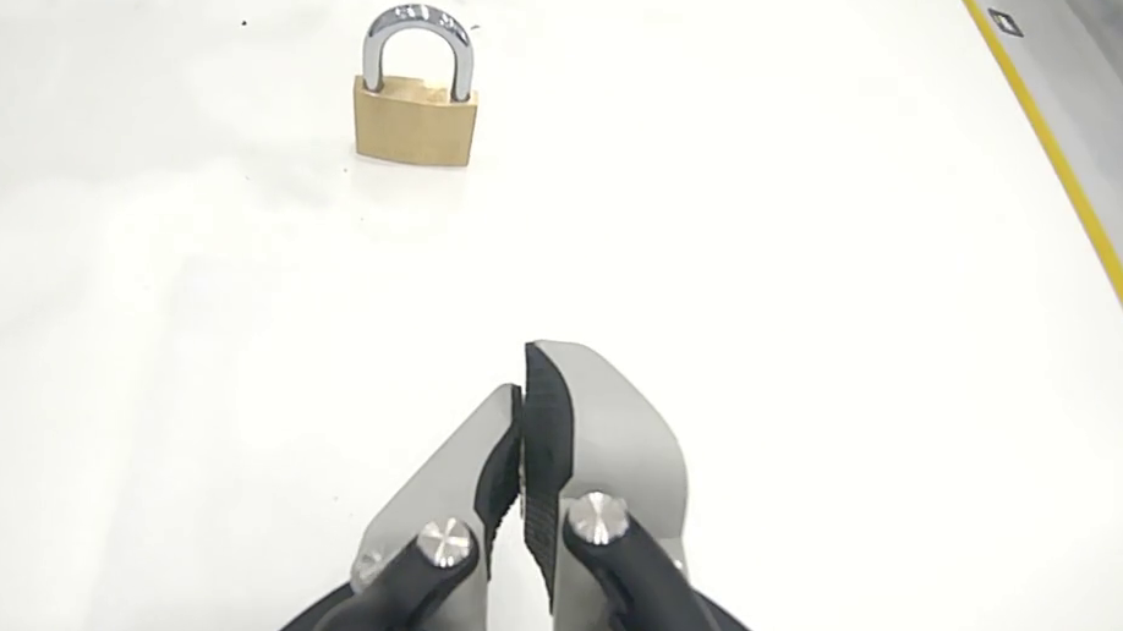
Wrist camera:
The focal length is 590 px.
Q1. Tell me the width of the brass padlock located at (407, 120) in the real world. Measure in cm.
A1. 4.3cm

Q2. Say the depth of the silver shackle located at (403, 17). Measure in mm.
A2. 191mm

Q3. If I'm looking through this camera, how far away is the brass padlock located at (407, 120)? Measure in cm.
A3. 21.6cm

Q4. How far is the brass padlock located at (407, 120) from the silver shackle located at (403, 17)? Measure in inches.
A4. 1.4in

